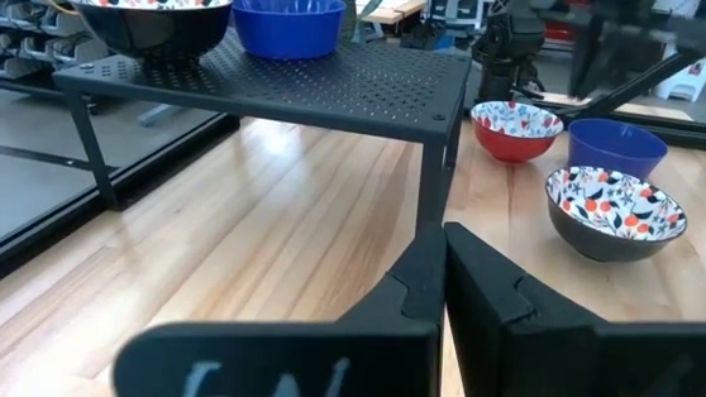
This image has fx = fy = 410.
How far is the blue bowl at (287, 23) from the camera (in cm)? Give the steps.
Real size ≈ 9.9 cm
Edge pixels: (235, 26), (340, 26)
Size in the image = 340 − 235 = 105 px
Distance from the camera = focal length × real size ÷ size in the image = 410 × 9.9 ÷ 105 = 38.7 cm
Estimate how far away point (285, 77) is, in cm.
35.6
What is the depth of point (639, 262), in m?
0.383
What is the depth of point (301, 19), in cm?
37.5
